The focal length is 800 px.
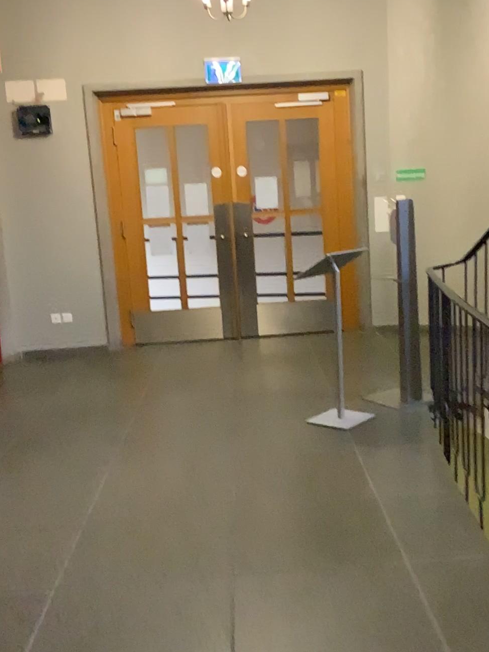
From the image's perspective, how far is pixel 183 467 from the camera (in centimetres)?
439

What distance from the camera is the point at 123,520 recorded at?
12.3 feet

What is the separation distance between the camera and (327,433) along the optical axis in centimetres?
482

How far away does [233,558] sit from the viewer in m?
3.29

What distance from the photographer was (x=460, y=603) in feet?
9.21

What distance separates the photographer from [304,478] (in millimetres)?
4111

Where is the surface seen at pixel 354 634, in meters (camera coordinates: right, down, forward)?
(0.37, 1.03, 2.69)

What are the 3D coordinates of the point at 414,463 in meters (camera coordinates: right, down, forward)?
(0.91, 0.73, 4.24)

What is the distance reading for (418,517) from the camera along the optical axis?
3.56 m

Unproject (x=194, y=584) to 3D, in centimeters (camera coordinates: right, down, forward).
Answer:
(-19, 99, 311)

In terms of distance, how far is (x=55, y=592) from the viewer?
314cm

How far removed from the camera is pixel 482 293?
15.6ft
